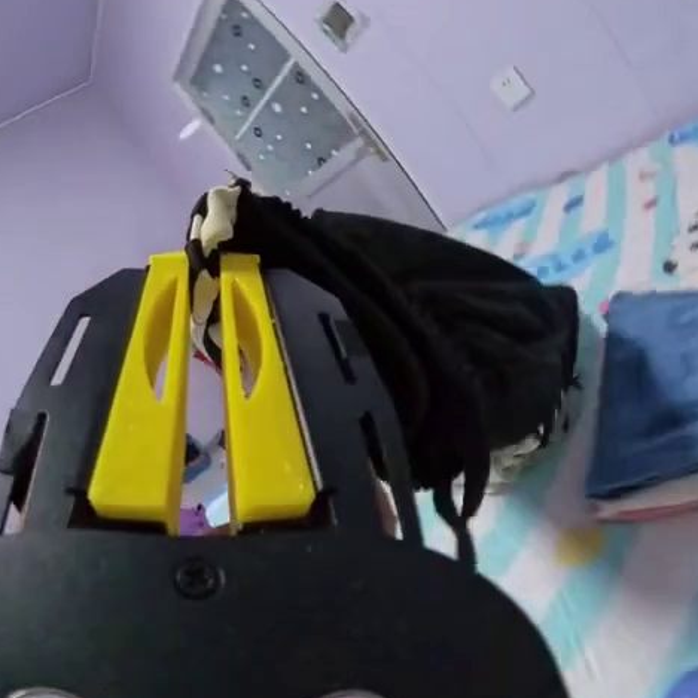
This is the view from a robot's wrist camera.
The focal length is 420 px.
The surface at x=125, y=255 sits 9 feet from the camera.
The surface at x=209, y=405 sits 9 feet from the camera.
The surface at x=84, y=206 sits 8 feet from the camera.
The surface at x=15, y=337 sits 7 feet from the camera.
The surface at x=134, y=49 sits 6 feet from the camera.
The surface at x=139, y=52 sits 6 feet from the camera.
